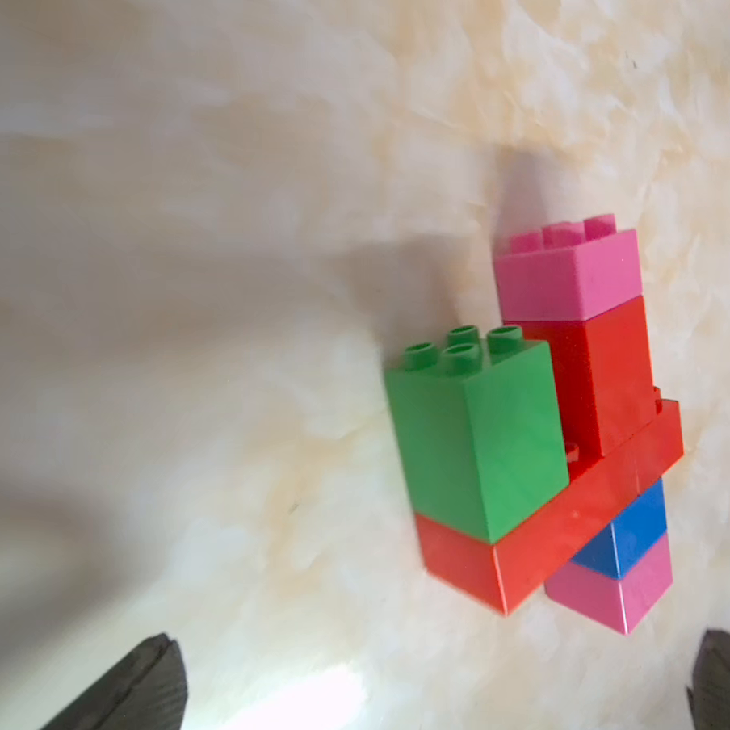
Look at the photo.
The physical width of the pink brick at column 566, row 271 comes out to 1in.
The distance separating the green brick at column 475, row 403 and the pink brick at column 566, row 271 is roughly 2in.
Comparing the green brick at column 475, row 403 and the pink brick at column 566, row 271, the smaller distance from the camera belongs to the green brick.
